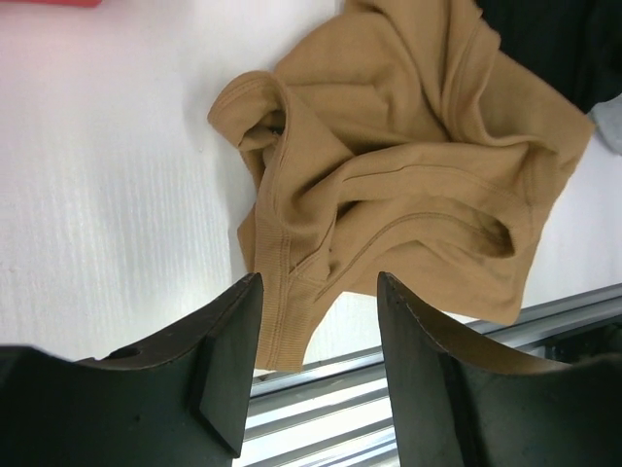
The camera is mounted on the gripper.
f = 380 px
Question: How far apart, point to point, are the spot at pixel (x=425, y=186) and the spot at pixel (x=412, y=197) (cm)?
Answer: About 1.4 cm.

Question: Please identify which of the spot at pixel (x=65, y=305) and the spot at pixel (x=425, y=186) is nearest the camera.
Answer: The spot at pixel (x=65, y=305).

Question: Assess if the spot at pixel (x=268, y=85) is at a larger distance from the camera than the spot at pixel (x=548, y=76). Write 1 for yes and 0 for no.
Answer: 0

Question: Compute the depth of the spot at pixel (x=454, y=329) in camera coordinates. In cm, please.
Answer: About 9.0 cm.

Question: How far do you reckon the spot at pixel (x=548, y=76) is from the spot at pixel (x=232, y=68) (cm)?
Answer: About 27.1 cm.

